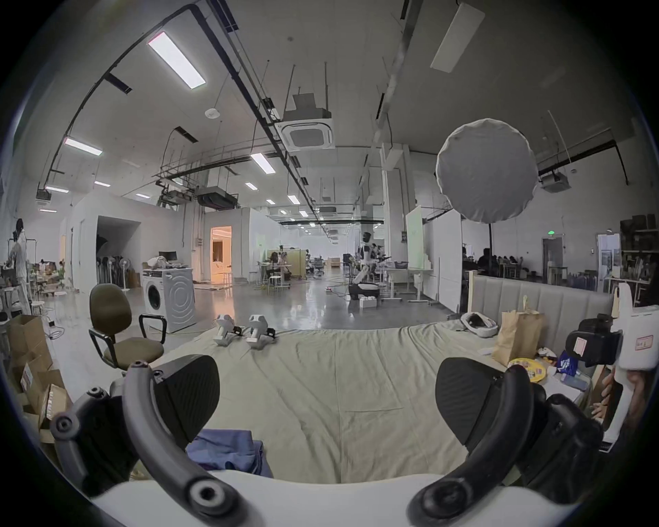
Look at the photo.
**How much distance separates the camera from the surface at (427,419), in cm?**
The range from the camera to the surface at (427,419) is 42.2 cm.

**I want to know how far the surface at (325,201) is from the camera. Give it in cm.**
The surface at (325,201) lies at roughly 802.9 cm from the camera.

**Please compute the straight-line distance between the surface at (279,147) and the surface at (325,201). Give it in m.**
The 3D distance between the surface at (279,147) and the surface at (325,201) comes to 4.036 m.

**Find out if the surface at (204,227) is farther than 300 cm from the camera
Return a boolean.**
True

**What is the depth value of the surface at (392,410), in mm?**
From where the picture was taken, the surface at (392,410) is about 493 mm away.

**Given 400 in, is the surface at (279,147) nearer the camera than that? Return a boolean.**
True

